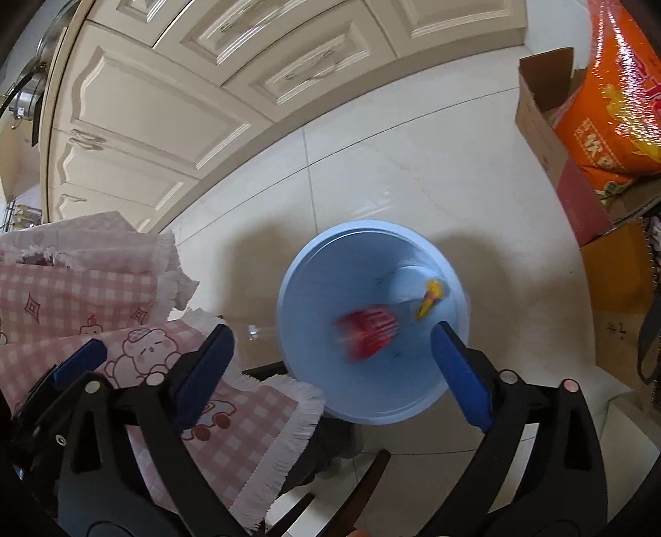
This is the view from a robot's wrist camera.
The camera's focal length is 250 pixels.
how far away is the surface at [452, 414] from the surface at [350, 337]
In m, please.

0.305 meters

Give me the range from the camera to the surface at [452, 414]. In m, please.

0.429 meters

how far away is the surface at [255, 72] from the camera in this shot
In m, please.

0.491 meters

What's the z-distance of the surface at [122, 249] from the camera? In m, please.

0.247 meters

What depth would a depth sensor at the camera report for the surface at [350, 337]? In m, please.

0.432 meters

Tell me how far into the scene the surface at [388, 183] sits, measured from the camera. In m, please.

0.583 meters

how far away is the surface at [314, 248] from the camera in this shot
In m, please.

0.331 meters

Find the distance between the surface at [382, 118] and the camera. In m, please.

0.612 meters

